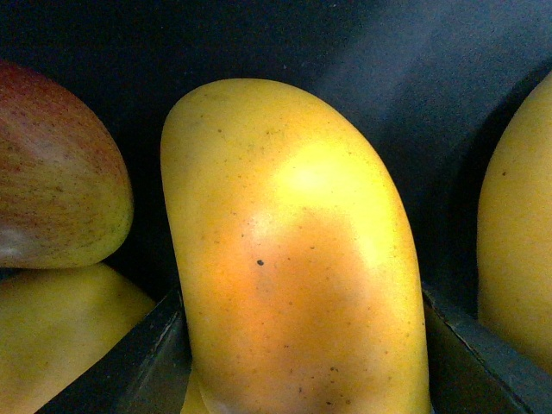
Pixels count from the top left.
1. what depth is the point at 531,150 at
Report lengths in centimetres.
7.6 cm.
2. please estimate depth for the mango located at 293,260
Report lengths in centimetres.
7.1 cm.
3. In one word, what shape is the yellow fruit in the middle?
Oval
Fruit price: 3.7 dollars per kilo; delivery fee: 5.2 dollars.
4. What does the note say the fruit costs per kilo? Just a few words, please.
3.7 dollars per kilo
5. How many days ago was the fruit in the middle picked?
I can't tell from the photo when it was picked.
6. From the camera's point of view, which is nearer: the point at 360,343 or the point at 146,30?
The point at 360,343.
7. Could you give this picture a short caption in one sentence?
A speckled yellow fruit sits among other smooth fruits on a dark surface.
8. ok so the point at 283,31 and the point at 178,211, which one is further away from the camera in this shot
The point at 283,31.
